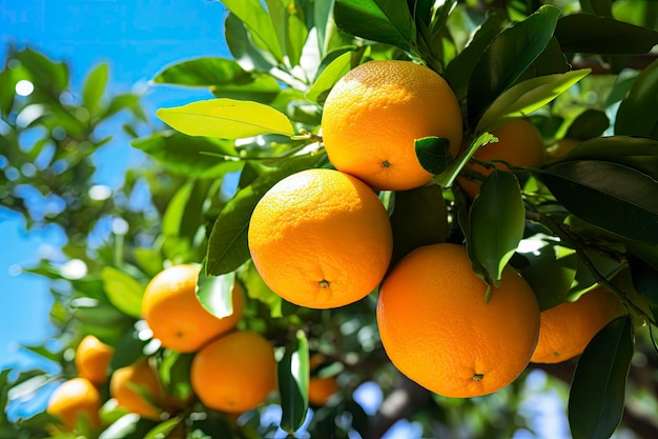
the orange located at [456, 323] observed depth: 51.9 centimeters
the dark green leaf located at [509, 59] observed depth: 54.7 centimeters
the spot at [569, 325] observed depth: 60.3 centimeters
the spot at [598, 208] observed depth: 55.1 centimeters
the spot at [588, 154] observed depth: 56.9 centimeters
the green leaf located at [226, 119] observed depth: 56.8 centimeters
